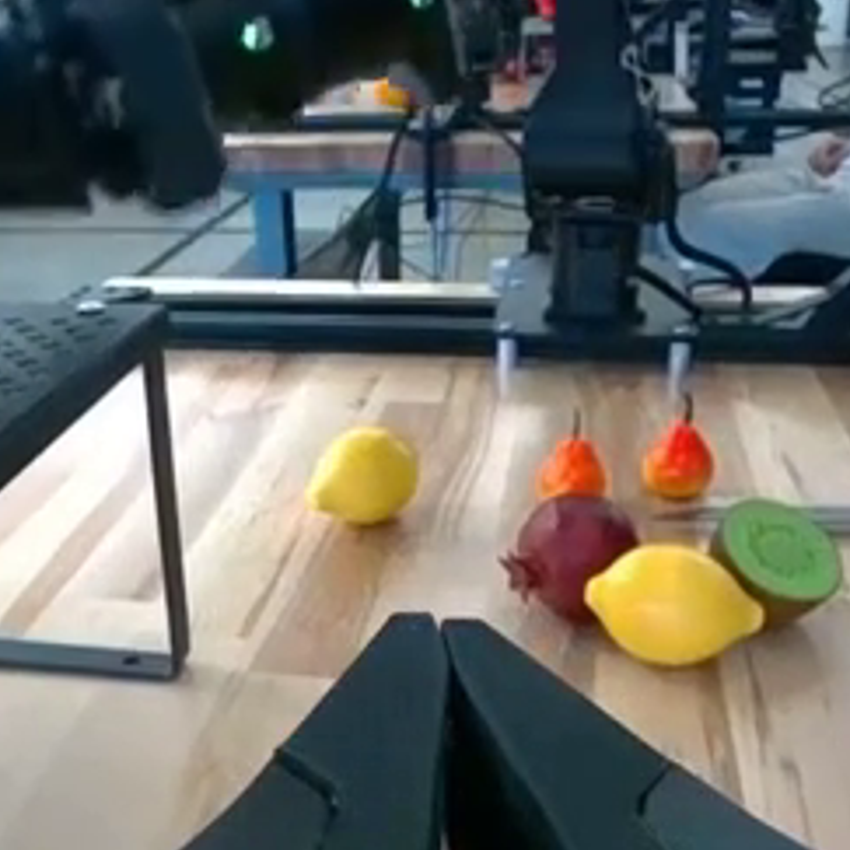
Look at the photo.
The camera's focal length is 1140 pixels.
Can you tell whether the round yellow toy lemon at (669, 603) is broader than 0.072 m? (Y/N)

N

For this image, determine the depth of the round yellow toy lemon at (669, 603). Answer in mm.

401

